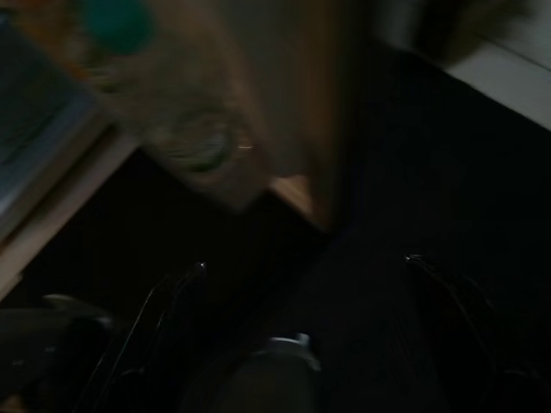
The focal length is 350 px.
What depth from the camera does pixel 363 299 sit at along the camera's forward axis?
0.462 meters

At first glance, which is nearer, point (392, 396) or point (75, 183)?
point (392, 396)

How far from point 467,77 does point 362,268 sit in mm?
325

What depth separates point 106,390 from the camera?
61 mm

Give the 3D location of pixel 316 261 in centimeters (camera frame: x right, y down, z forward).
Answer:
(5.6, 8.2, 48.5)

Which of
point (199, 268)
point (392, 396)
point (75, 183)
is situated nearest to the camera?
point (199, 268)

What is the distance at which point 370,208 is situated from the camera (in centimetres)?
49.2

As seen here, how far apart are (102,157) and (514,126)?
62.2 centimetres

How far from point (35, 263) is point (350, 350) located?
52.5 cm

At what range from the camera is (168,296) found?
7.9 centimetres

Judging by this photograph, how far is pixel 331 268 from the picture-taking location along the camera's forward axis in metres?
0.480

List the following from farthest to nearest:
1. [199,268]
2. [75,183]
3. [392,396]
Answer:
[75,183] > [392,396] > [199,268]

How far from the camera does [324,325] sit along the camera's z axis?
0.461 metres

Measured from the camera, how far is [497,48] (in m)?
0.516

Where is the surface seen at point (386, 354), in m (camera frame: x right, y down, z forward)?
(0.140, 0.195, 0.442)

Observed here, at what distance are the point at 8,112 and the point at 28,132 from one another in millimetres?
42

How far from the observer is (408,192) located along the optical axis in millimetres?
489

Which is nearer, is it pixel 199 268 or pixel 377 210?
pixel 199 268

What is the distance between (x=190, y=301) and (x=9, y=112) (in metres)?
0.460

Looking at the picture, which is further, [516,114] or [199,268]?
[516,114]

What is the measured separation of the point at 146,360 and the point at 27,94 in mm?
466

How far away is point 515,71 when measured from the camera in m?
0.504

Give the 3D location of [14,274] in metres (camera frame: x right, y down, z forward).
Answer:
(-0.443, 0.121, 0.584)
